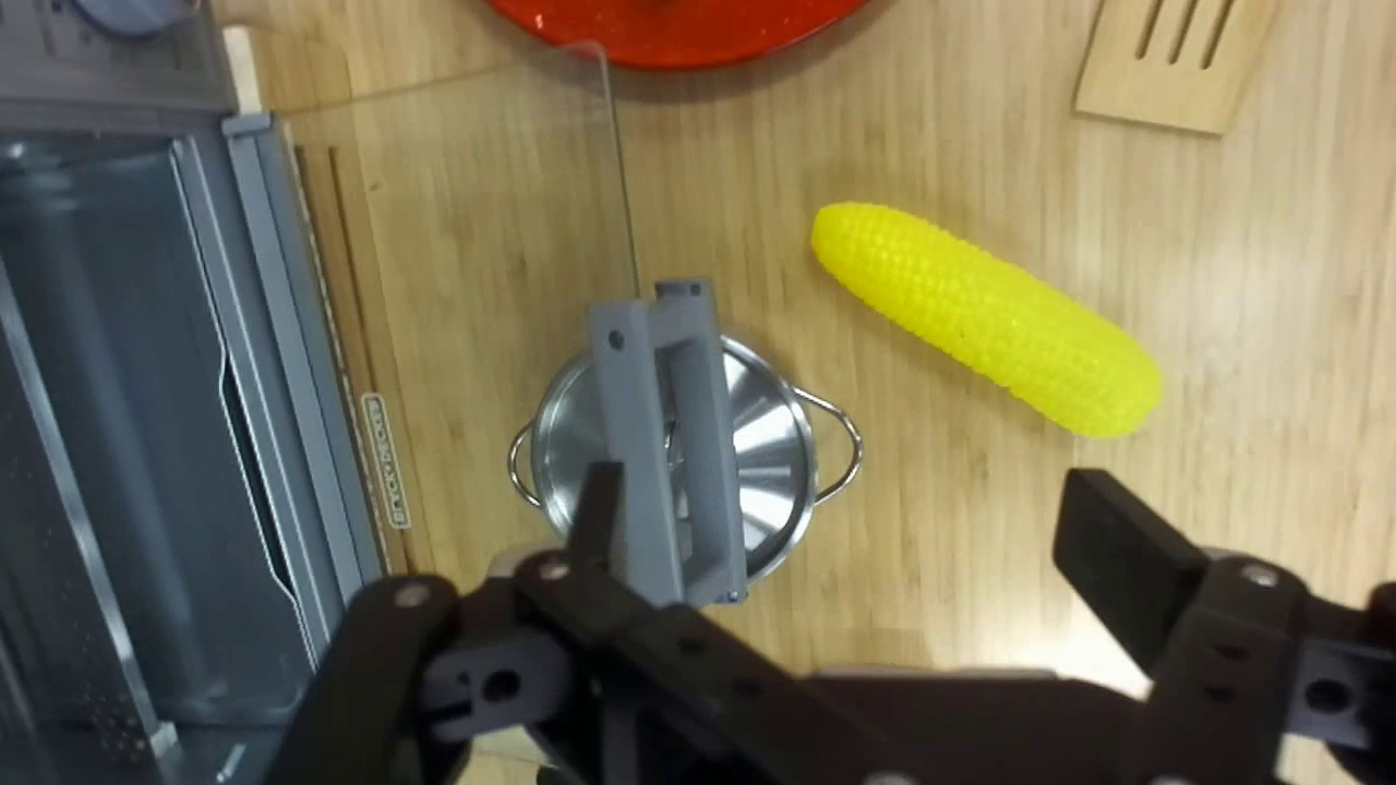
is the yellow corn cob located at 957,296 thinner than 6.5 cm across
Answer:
Yes.
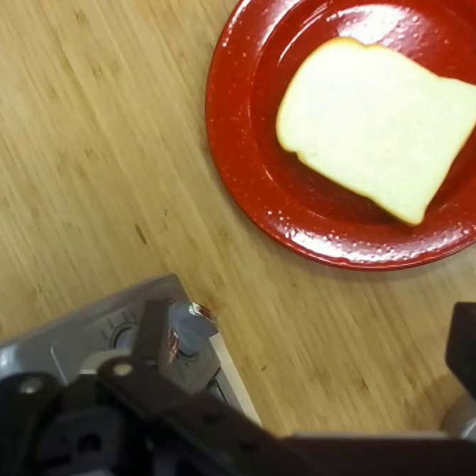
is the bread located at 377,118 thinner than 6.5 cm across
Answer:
No.
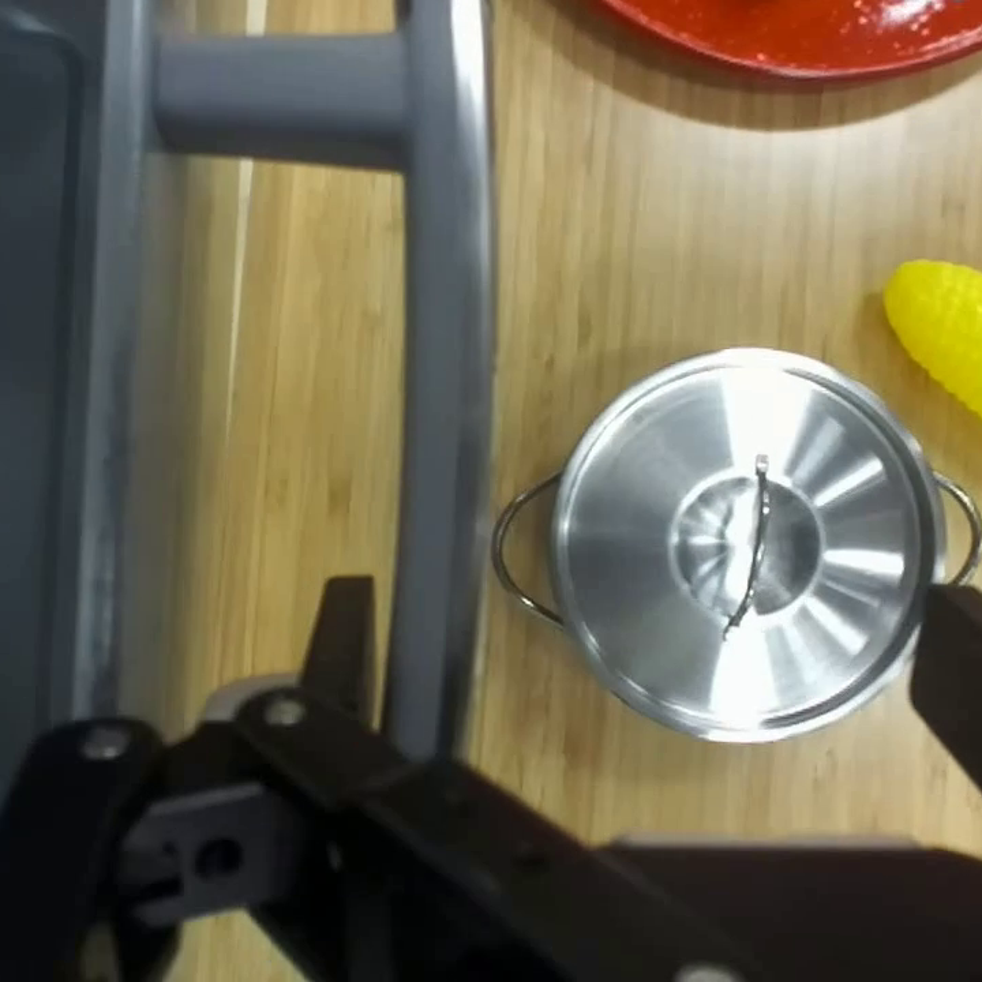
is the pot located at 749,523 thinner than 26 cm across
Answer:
Yes.
